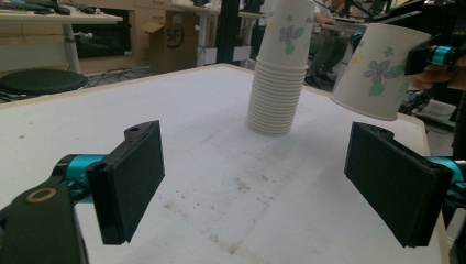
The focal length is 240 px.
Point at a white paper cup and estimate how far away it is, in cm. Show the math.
Location: (370, 87)
Edges: (361, 112), (395, 27)
Span in the image = √((395 − 361)² + (112 − 27)²) = 92 px
Physical span ≈ 8.0 cm
Distance = focal length × physical span / span in the image = 240 × 8.0 / 92 = 20.9 cm
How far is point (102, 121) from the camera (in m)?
0.329
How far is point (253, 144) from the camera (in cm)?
32.5
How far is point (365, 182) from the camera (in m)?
0.090
